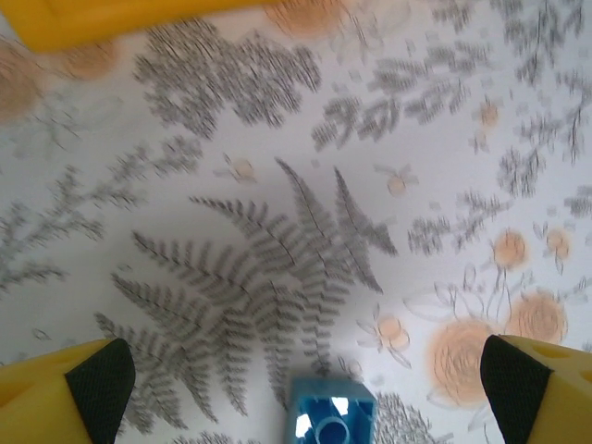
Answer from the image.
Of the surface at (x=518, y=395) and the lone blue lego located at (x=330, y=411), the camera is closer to the surface at (x=518, y=395).
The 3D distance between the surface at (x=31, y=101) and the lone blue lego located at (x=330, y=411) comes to 18 cm.
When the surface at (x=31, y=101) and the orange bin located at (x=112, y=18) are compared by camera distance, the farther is the surface at (x=31, y=101).
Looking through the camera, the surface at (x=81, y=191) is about 16 cm away.
